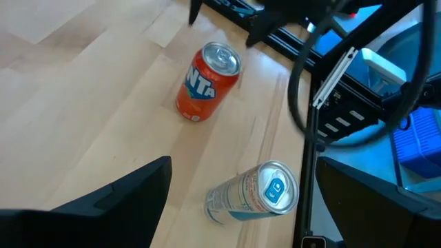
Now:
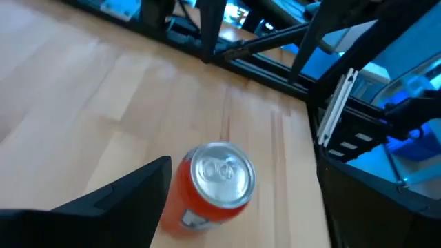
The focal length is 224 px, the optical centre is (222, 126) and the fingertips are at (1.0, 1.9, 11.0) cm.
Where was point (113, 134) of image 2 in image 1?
[158, 55]
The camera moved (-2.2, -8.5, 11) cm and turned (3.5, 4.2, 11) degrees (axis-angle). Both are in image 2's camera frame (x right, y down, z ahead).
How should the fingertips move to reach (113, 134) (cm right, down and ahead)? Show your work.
In image 1: (158, 55)
Lens distortion: small
With the camera's turn undone = (158, 55) rotated by (-3.5, -4.2, -11) degrees = (130, 83)
Parallax in y = 83 - 134 = -51 px
Pixels from centre = 83 - 126 = -43 px
Depth = (focal length * move down - pixels from centre * move ahead) / parallax = (224 * (-8.5) - (-43) * 11) / (-51) = (-1904 - (-473)) / (-51) = -1431 / (-51) = 28.1 cm
Right of the camera ≈ -13.8 cm
Down from the camera ≈ 1.0 cm
Offset = (right, down, depth) - fingertips = (-13.8, 1.0, 28.1) - (1.0, 1.9, 11.0) = (-14.8, -0.9, 17.1) cm
Would closing now pinch that exact spot? no
